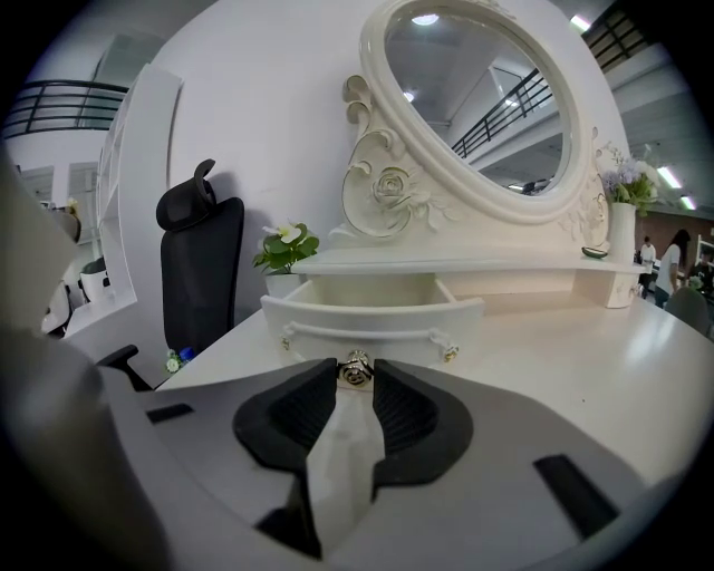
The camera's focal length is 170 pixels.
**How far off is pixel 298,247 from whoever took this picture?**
8.9 inches

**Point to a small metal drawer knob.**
357,371

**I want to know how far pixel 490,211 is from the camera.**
9.0 inches

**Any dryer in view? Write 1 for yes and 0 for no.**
0

